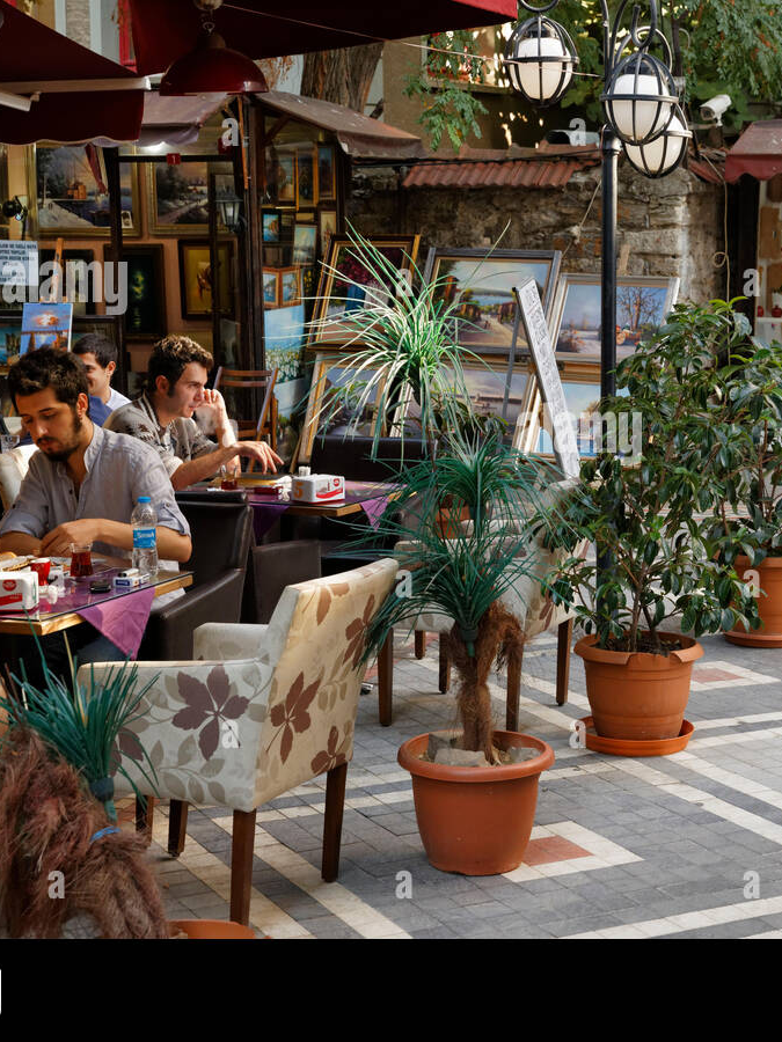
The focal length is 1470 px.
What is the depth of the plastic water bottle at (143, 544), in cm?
510.9
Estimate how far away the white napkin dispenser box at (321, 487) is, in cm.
695.7
